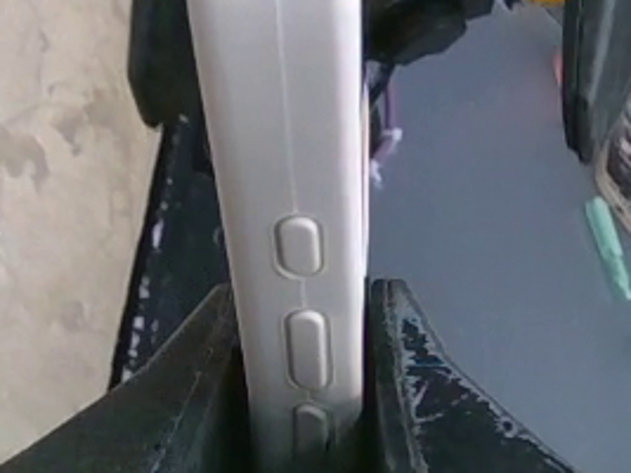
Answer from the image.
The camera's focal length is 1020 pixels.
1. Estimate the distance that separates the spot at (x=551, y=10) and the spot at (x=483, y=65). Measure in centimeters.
They're about 19.7 cm apart.
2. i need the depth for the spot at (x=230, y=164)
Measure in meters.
Close to 0.078 m.
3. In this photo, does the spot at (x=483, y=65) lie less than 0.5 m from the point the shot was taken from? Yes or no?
No
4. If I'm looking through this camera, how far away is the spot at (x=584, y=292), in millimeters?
Its depth is about 783 mm.
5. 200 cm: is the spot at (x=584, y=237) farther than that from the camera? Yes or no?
No
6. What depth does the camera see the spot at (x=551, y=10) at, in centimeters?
I'd estimate 92.6 cm.
